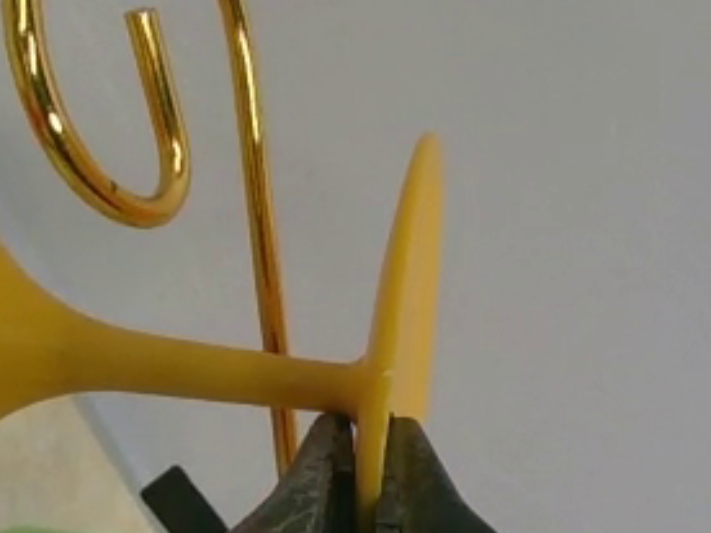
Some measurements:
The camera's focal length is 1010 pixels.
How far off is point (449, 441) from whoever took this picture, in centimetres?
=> Looks like 52.0 centimetres.
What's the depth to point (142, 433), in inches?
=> It's 23.3 inches away.
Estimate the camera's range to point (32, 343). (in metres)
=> Somewhere near 0.141 metres.
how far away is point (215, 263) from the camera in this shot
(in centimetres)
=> Maybe 49.2 centimetres.
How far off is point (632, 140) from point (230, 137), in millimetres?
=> Estimated: 170 millimetres.
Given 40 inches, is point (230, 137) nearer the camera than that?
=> yes
